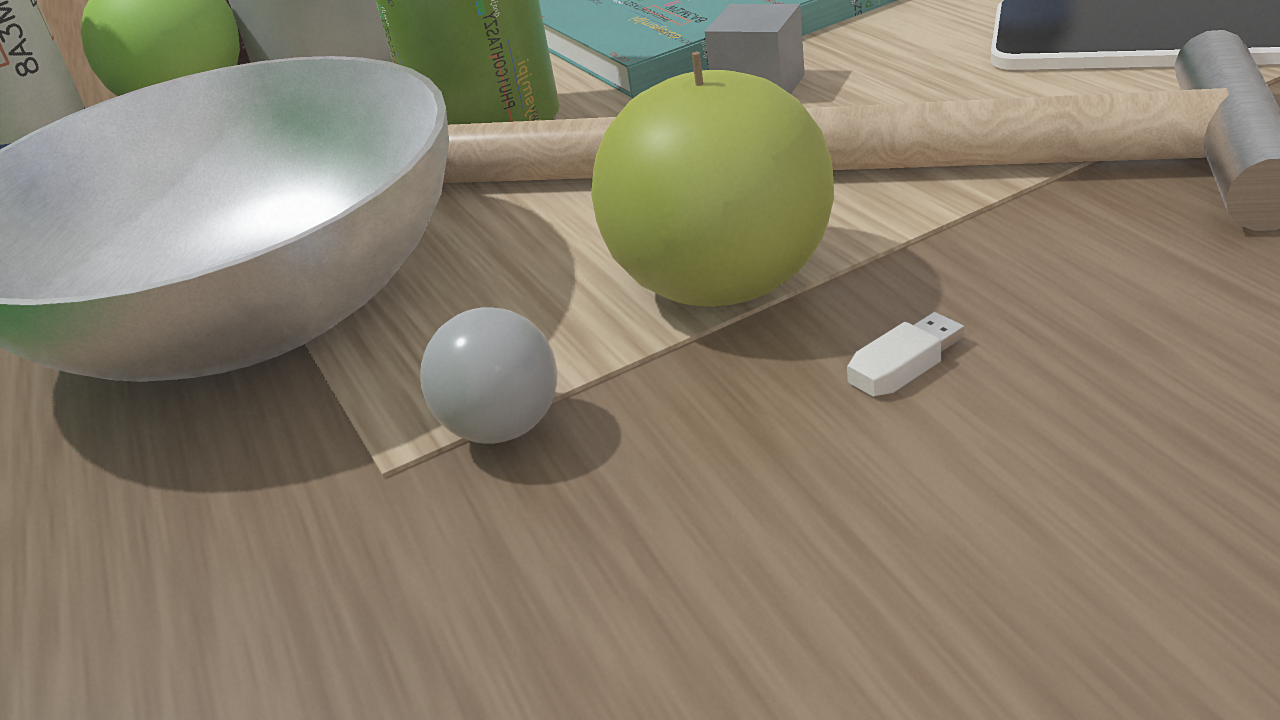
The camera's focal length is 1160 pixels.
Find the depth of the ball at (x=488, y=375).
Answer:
12.8 inches
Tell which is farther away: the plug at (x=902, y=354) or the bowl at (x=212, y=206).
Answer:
the bowl
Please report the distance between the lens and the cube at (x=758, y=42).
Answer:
19.9 inches
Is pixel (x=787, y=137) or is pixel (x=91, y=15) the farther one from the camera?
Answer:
pixel (x=91, y=15)
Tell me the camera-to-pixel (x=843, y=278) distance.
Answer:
15.8 inches
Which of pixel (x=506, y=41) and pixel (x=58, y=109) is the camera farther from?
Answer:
pixel (x=58, y=109)
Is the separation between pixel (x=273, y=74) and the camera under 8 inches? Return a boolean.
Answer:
false
